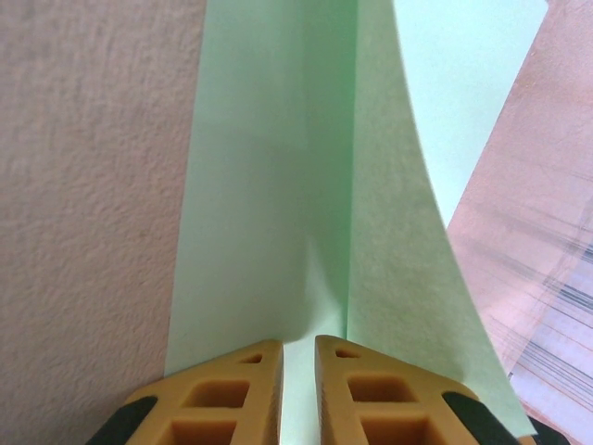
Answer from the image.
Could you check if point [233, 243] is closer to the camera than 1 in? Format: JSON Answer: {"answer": false}
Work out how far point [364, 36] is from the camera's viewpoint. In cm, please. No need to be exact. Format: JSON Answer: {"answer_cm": 6}
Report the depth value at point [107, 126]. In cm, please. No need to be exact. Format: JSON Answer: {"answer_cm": 5}
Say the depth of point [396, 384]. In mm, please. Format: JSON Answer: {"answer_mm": 70}
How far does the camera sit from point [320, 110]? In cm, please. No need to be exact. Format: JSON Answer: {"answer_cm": 7}
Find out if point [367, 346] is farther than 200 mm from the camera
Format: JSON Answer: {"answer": false}
